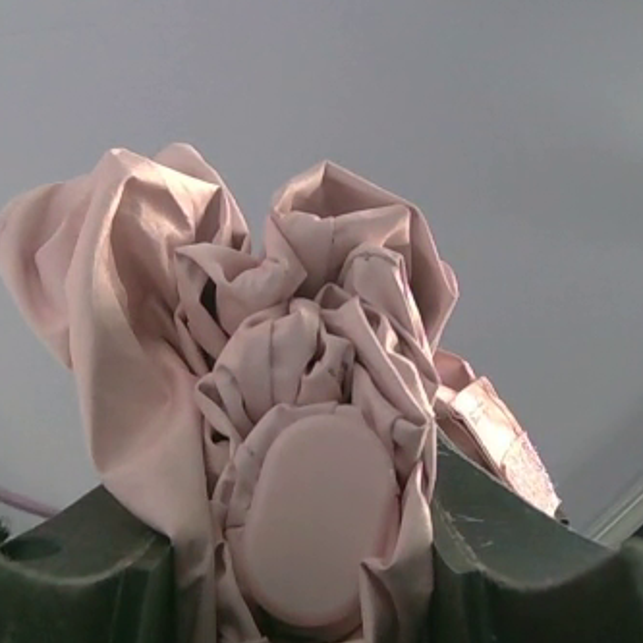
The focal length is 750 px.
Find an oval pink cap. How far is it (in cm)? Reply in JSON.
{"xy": [313, 516], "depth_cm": 8.8}
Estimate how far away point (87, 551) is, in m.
0.072
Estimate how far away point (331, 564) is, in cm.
8.7
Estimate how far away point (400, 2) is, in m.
0.722
